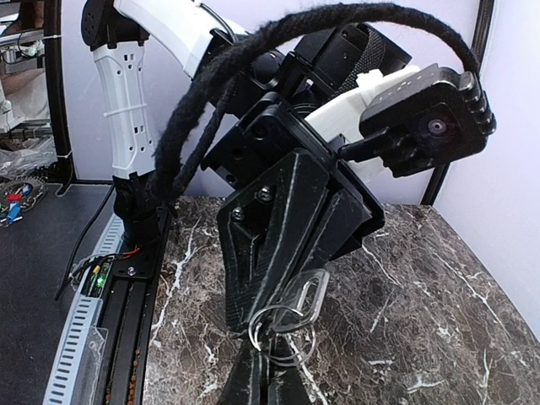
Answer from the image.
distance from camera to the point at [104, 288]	38.9 centimeters
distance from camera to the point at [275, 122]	12.7 centimeters
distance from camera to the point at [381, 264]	52.4 centimeters
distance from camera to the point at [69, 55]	47.4 centimeters
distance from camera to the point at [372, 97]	12.1 centimeters
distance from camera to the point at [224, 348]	34.6 centimeters
